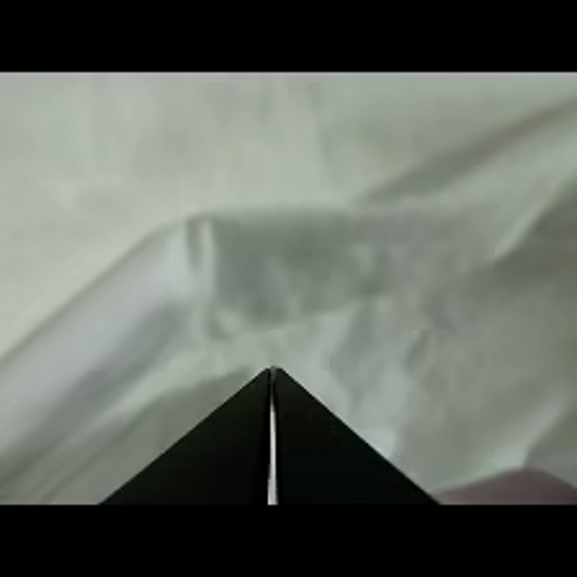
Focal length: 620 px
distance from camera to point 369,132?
219 mm
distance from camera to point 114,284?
171 mm
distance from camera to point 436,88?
237 mm
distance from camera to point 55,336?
162 mm
